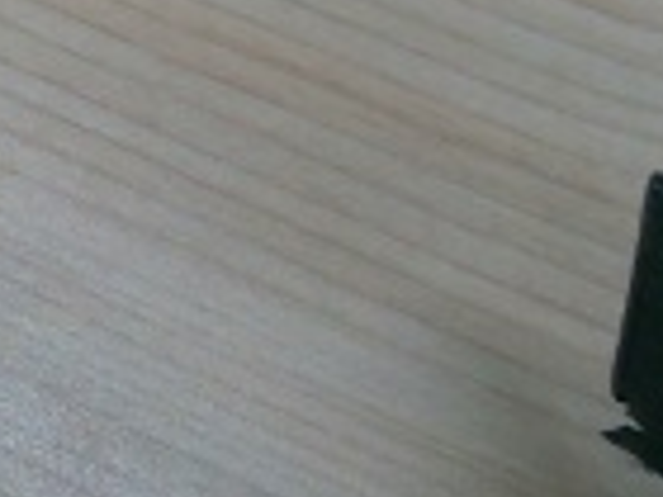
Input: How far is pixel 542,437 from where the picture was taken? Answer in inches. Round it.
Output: 5 in.
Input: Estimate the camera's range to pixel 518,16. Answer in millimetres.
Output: 143 mm.
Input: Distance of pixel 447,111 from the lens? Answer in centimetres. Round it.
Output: 13 cm.
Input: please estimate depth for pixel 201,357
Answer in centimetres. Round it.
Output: 11 cm.
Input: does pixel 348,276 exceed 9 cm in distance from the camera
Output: Yes.
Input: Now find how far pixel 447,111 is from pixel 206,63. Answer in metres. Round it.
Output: 0.03 m.
